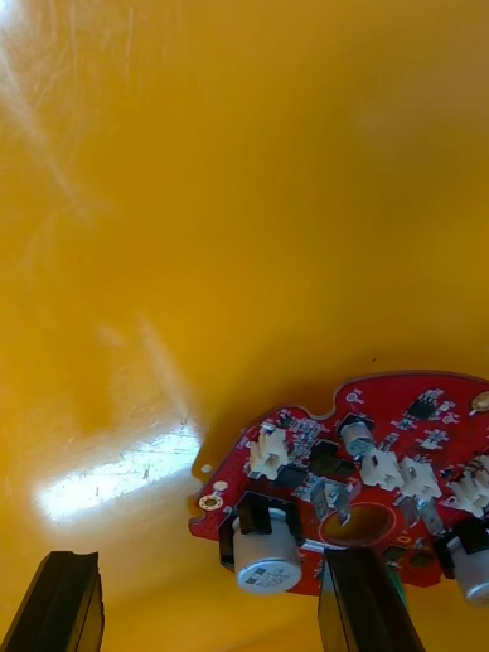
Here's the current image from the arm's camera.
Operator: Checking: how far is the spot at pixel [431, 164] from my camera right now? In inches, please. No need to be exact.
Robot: Approximately 4 inches.
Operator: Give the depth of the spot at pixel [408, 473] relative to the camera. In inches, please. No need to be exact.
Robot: Depth: 5 inches.
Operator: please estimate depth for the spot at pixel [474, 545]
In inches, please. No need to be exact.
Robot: Around 5 inches.
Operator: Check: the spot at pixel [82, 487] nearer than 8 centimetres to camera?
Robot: no
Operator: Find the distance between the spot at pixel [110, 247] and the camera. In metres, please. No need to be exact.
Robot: I'd estimate 0.10 metres.
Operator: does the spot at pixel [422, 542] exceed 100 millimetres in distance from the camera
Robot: yes
